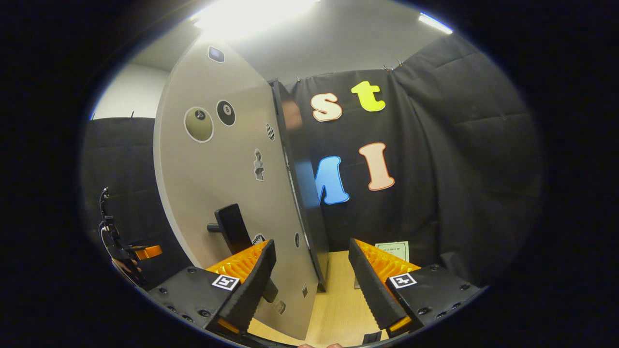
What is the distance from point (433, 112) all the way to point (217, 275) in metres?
0.99

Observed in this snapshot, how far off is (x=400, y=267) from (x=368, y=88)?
110.4 cm

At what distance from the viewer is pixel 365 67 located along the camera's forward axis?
82.9cm

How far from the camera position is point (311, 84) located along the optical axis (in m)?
0.88

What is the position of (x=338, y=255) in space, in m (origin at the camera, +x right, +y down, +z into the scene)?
(0.157, 0.497, 0.751)

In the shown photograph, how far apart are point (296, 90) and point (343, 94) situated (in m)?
0.31

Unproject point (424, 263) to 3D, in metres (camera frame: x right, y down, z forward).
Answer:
(0.782, 0.669, 0.676)

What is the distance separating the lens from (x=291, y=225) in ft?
1.22

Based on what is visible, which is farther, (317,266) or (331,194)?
(331,194)

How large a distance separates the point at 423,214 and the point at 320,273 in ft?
2.38

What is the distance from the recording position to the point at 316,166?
0.88 metres

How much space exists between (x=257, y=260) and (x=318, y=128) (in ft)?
2.89

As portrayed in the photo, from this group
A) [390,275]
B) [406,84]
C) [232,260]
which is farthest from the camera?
[406,84]

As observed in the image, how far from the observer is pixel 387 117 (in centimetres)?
80.5

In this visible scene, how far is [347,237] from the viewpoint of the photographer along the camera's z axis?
89.6 centimetres

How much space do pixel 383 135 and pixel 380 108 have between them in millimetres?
203

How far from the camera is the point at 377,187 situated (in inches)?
33.19

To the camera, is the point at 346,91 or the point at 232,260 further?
the point at 346,91

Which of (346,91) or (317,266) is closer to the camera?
(317,266)

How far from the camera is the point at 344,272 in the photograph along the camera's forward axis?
592 mm

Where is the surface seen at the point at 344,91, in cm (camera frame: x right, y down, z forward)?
(22.1, -65.0, 85.7)

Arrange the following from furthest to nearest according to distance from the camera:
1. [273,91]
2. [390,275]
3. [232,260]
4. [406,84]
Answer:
[406,84]
[273,91]
[232,260]
[390,275]

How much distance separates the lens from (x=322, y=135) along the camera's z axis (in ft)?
2.88
